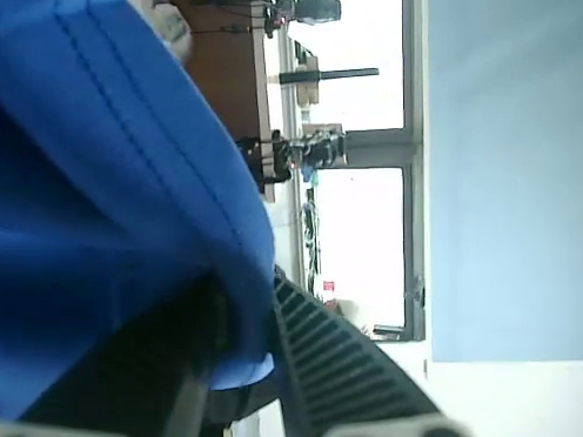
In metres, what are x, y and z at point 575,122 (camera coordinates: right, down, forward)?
(1.356, -0.459, 2.567)

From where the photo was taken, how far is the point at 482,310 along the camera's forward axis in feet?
9.26

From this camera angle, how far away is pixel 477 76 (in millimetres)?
2589

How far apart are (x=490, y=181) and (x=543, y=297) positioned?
2.171 feet

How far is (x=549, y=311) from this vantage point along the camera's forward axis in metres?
2.77

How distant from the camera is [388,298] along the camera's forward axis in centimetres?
295.6

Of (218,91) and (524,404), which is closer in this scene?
(218,91)

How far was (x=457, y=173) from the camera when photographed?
270.0cm

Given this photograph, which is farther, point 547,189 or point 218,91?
point 547,189

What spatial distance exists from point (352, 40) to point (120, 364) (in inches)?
109.96

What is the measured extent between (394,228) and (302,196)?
2.587ft

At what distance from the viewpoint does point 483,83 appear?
2.59 m

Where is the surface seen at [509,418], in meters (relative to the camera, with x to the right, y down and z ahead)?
(1.173, 1.078, 2.927)

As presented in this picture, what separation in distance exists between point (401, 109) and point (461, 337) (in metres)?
1.25

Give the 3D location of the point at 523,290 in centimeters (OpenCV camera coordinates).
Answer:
(118.8, 36.9, 276.8)

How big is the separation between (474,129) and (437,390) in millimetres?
1418

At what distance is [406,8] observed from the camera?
258.1 cm

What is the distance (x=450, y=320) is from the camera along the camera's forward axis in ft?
9.39

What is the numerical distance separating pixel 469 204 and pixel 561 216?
0.44 m

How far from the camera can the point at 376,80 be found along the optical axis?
107.28 inches
